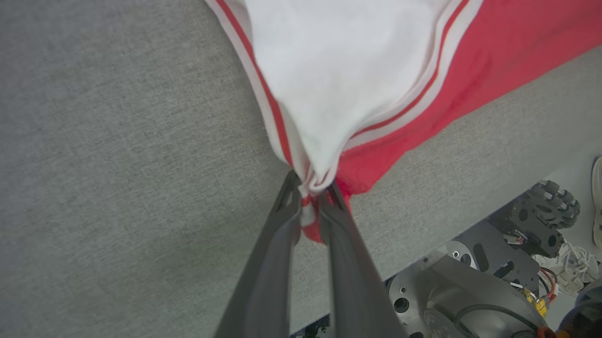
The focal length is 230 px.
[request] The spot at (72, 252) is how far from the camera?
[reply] Its depth is about 11.1 cm.
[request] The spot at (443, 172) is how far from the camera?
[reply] Its depth is about 15.7 cm.
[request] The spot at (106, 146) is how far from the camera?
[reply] Its depth is about 11.0 cm.
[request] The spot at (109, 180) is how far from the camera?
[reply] Its depth is about 11.2 cm.
